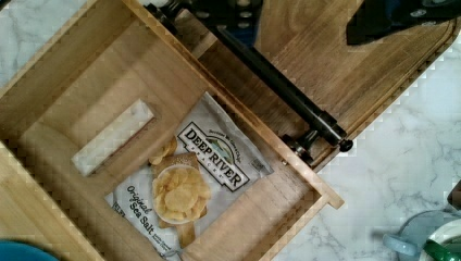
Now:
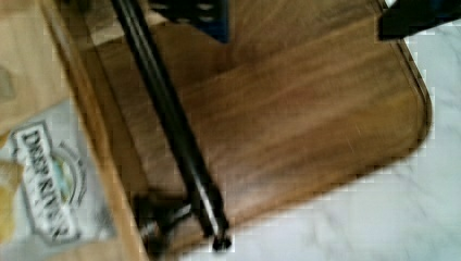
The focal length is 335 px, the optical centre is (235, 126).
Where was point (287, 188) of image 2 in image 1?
[371, 101]
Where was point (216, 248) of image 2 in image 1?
[343, 150]
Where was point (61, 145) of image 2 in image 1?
[210, 131]
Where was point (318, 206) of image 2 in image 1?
[399, 105]
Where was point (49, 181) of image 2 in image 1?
[214, 155]
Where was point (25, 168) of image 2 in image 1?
[196, 153]
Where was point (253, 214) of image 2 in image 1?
[354, 129]
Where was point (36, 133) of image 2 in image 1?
[192, 130]
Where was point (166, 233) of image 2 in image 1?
[309, 150]
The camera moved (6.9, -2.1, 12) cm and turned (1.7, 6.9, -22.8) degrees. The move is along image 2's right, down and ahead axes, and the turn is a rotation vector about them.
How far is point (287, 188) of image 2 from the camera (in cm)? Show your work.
Same point in image 1: (371, 101)
Lens distortion: small
Corrected for the turn = (371, 101) rotated by (-1.7, -6.9, 22.8) degrees = (324, 156)
Shift in x = 324 - 287 = 37 px
Pixels from centre = 324 - 235 = 89 px
Depth = (focal length × move right - pixels from centre × move ahead) / shift = (335 × 6.9 - 89 × 12) / 37 = (2311.5 - 1068) / 37 = 1243.5 / 37 = 33.6 cm
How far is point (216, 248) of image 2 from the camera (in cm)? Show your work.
Same point in image 1: (343, 150)
Lens distortion: small
Corrected for the turn = (343, 150) rotated by (-1.7, -6.9, 22.8) degrees = (282, 190)
Shift in x = 282 - 216 = 66 px
Pixels from centre = 282 - 235 = 47 px
Depth = (focal length × move right - pixels from centre × move ahead) / shift = (335 × 6.9 - 47 × 12) / 66 = (2311.5 - 564) / 66 = 1747.5 / 66 = 26.5 cm
